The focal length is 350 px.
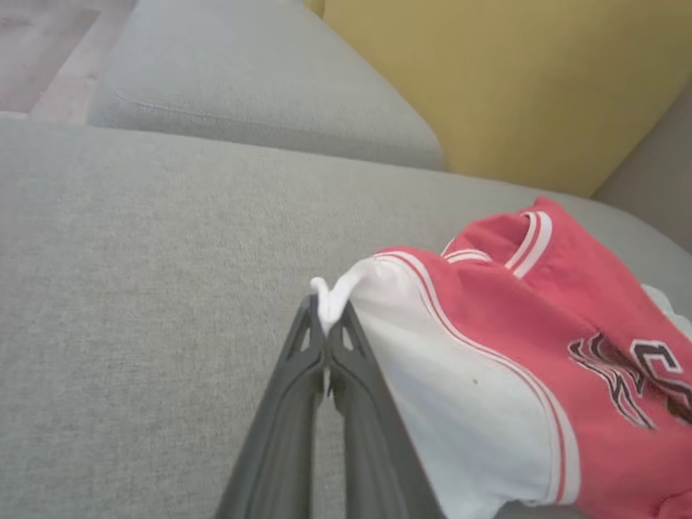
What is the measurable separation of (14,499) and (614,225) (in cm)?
63.1

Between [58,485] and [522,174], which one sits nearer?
[58,485]

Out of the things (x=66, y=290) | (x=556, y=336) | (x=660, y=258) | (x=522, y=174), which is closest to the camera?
(x=66, y=290)

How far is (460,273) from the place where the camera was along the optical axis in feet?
0.653

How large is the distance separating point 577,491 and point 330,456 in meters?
0.107

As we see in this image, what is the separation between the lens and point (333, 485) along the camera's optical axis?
139mm

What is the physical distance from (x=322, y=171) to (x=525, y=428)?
0.263 meters

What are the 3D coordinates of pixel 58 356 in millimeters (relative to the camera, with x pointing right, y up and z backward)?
(-122, -41, -138)

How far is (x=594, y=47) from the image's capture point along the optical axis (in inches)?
19.89

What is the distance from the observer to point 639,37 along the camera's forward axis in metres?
0.503

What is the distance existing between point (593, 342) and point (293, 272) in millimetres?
195

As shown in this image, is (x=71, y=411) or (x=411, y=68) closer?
(x=71, y=411)

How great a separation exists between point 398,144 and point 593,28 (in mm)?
298

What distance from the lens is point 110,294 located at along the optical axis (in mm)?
167

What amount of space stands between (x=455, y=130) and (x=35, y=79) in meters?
1.264

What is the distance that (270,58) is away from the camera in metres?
0.588

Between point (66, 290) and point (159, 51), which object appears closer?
point (66, 290)

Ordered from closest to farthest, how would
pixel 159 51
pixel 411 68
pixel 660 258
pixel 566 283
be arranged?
pixel 566 283 < pixel 660 258 < pixel 159 51 < pixel 411 68

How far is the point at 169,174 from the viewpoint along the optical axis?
0.257 m

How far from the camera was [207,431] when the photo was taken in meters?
0.138

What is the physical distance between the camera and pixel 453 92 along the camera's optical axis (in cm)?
68.4

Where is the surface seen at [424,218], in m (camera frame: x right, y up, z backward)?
(0.068, 0.035, -0.314)

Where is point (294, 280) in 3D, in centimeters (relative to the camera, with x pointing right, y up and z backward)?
(-3.1, -1.2, -21.0)
